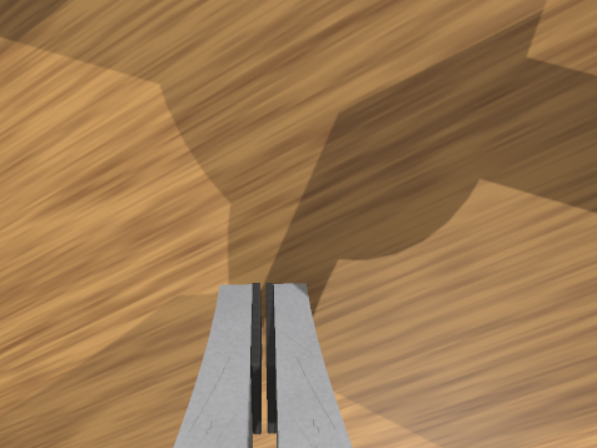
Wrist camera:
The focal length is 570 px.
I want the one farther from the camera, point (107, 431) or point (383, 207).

Point (107, 431).

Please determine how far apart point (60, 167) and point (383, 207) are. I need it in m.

Approximately 0.072 m.

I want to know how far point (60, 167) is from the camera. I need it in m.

Approximately 0.125 m.

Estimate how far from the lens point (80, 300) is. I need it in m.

Approximately 0.133 m.

